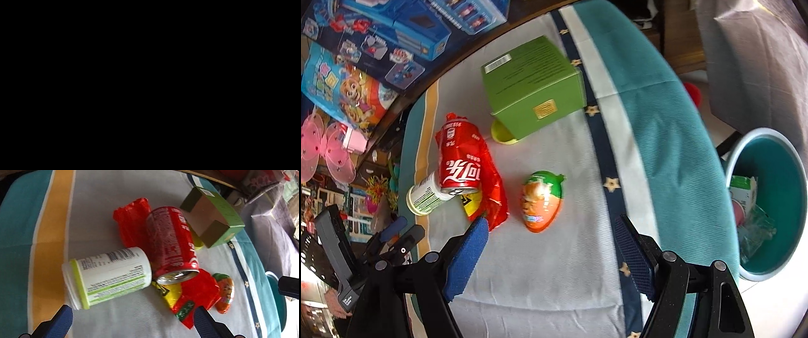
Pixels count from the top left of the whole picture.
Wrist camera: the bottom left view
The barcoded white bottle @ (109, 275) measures 4.7 cm across.
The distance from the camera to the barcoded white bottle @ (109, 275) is 14.4 cm.
